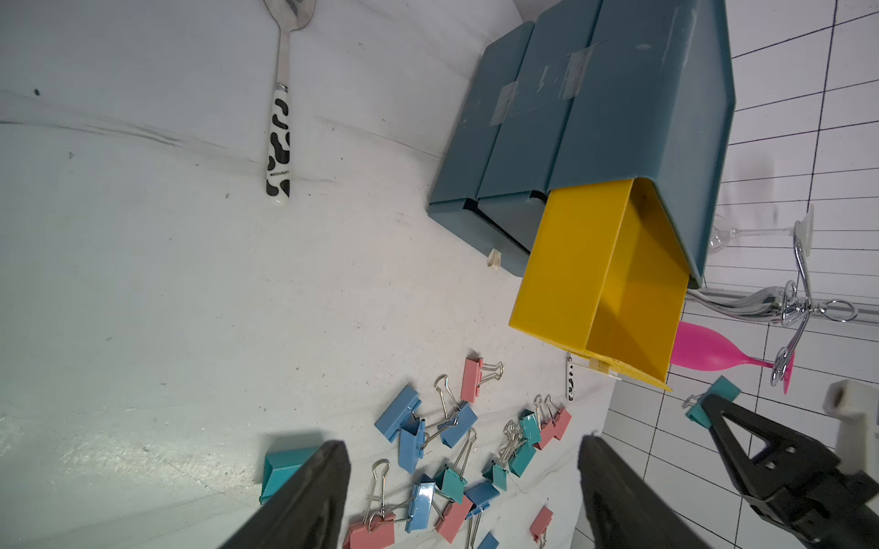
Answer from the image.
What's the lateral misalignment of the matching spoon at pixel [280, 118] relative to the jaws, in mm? Left by 133 mm.
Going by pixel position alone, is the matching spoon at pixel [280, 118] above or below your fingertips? Above.
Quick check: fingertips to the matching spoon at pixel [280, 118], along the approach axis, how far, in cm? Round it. About 20 cm.
